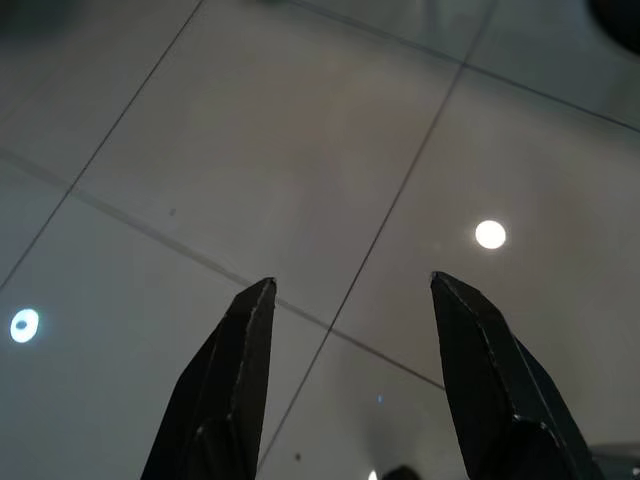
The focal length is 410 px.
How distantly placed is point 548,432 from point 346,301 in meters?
0.68

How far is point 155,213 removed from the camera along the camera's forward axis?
2.709ft

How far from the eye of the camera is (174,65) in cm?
87.4

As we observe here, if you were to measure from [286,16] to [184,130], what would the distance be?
0.32 metres

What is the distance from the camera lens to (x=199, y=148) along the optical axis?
0.84 metres

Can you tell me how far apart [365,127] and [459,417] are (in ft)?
2.59

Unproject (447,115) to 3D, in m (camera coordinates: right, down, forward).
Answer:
(0.251, -0.252, 0.834)

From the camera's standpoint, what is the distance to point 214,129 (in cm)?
84.2

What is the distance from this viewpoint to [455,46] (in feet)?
2.82

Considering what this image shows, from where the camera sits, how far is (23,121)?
0.89 m

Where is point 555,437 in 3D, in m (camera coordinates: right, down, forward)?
(0.036, 0.030, 0.064)

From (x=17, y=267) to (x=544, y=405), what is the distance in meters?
1.01

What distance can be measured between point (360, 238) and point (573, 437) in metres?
0.70

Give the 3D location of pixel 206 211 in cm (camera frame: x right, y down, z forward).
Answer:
(-22.9, -5.7, 81.8)

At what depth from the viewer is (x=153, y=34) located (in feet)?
2.93

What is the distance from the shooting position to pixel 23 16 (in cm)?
93.5

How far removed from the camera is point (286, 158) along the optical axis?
32.25 inches

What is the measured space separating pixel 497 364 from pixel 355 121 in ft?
2.64
